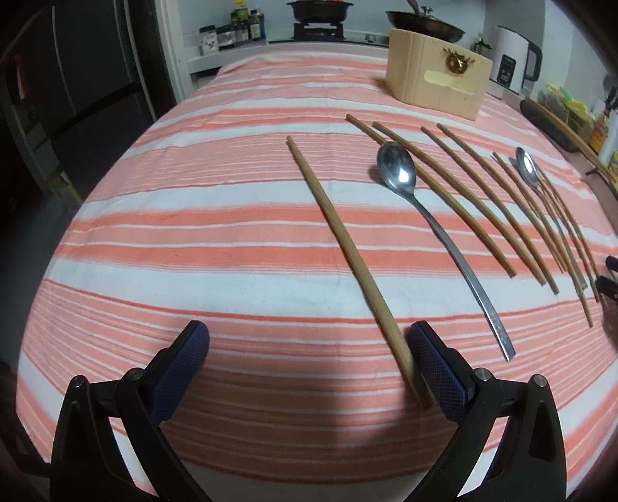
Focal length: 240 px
greater camera distance (point [256, 263], point [215, 348]) - Point [256, 263].
point [502, 227] depth - 14.5 centimeters.
range offset point [380, 81] behind point [107, 328] - 25.6 centimeters.
point [386, 128] camera range - 22.2 centimeters.
sensor-to-point [427, 441] distance - 7.5 centimeters.
distance point [380, 81] to point [215, 348] - 50.6 centimeters.
